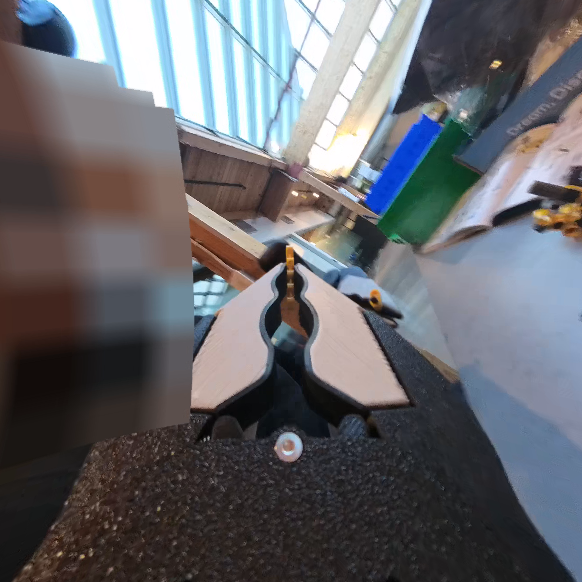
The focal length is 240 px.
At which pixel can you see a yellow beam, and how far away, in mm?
(290, 262), 140 mm

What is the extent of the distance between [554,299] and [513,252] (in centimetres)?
8.1

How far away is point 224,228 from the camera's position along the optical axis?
1.085 m

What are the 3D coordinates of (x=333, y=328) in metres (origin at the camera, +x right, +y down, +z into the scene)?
(0.015, 0.014, 0.089)

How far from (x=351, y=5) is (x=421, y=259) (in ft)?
20.116

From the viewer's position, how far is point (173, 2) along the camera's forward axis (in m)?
2.978

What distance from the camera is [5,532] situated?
17.0 cm

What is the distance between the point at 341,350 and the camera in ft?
0.262

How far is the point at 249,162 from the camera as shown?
4.397 meters

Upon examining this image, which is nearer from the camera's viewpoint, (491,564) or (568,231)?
(491,564)

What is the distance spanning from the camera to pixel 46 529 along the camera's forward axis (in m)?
0.176

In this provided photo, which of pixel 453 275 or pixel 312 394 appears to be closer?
pixel 312 394

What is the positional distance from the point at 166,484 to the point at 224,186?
15.171ft

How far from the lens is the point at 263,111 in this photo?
15.951 ft

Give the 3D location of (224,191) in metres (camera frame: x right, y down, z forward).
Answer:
(-1.153, -1.731, 4.231)

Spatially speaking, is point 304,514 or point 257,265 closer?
point 304,514

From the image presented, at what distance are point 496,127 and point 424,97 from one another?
13.6 cm

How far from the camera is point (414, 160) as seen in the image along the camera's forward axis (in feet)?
2.464
